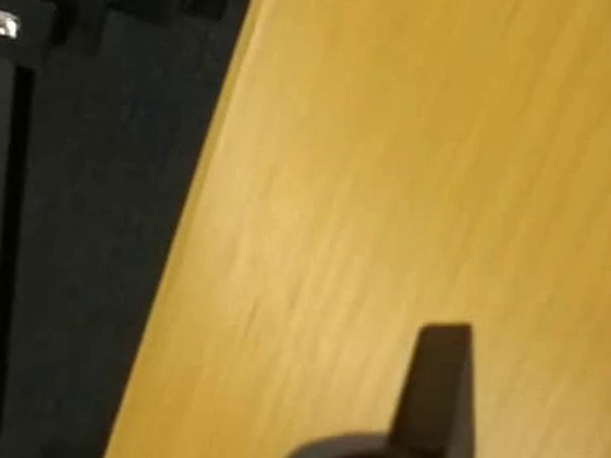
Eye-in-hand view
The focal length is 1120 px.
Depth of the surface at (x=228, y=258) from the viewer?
28 cm

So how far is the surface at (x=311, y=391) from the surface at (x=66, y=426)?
123 cm

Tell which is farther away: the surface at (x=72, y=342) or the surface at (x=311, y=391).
the surface at (x=72, y=342)

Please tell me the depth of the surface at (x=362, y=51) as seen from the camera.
26 cm

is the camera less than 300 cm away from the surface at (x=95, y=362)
yes

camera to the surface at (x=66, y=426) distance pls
148 cm

